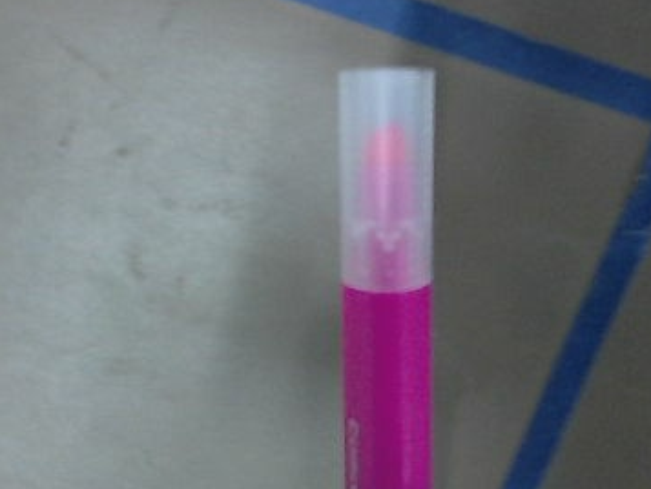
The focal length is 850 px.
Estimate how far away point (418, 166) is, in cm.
15.3
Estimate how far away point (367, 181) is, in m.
0.15
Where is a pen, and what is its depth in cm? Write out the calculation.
Pixel: (383, 103)
Edge pixels: (345, 381), (431, 381)
Size in pixels = 431 − 345 = 86 px
Actual size ≈ 1.5 cm
Depth = focal length × actual size ÷ size in pixels = 850 × 1.5 ÷ 86 = 14.8 cm
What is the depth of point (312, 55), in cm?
21.3
